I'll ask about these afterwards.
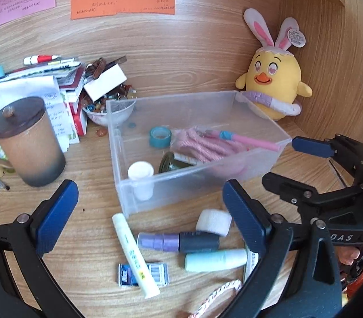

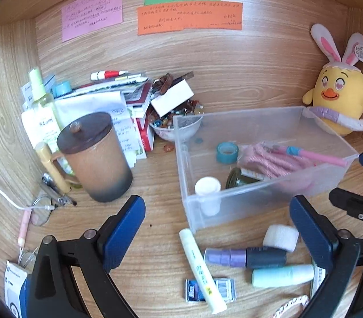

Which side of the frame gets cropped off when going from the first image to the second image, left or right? Right.
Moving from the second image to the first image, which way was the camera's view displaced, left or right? Right.
